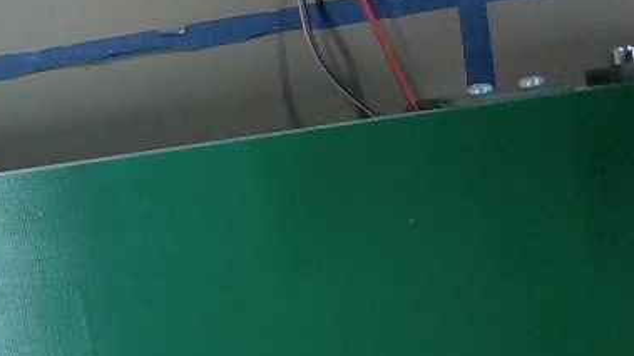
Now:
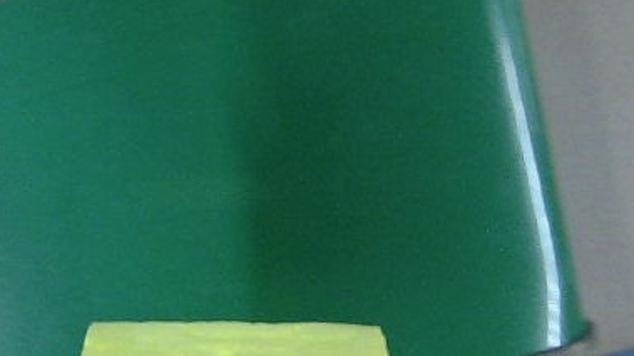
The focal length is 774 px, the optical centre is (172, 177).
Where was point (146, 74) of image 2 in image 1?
[508, 215]
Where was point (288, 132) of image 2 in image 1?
out of view
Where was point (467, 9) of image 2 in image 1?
out of view
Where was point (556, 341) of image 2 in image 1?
out of view
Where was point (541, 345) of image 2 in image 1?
out of view
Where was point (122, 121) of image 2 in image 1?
[474, 257]
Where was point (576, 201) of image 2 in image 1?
out of view
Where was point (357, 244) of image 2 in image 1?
out of view
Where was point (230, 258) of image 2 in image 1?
out of view
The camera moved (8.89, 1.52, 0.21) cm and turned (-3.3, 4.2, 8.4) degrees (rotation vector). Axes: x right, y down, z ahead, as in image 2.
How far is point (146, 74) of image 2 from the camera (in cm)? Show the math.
Match in image 1: (508, 215)
Lens distortion: small
With the camera's turn undone = (508, 215) rotated by (3.3, -4.2, -8.4) degrees = (442, 126)
Parallax in x = 442 - 146 = 296 px
Pixels from centre = 442 - 172 = 270 px
Depth = (focal length * move right - pixels from centre * move ahead) / parallax = (774 * 8.89 - 270 * 0.21) / 296 = (6880.86 - 56.7) / 296 = 6824.16 / 296 = 23.1 cm
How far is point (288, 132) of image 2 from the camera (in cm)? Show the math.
Match in image 1: out of view, so can't triangulate
Depth ≈ 23.3 cm
